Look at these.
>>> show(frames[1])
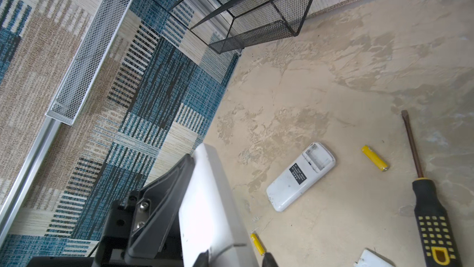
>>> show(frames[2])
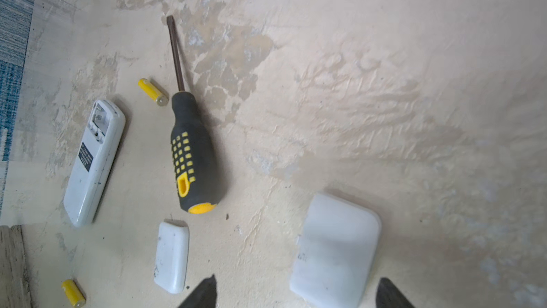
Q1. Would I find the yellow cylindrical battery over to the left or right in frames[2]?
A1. left

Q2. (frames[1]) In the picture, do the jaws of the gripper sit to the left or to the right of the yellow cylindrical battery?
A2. left

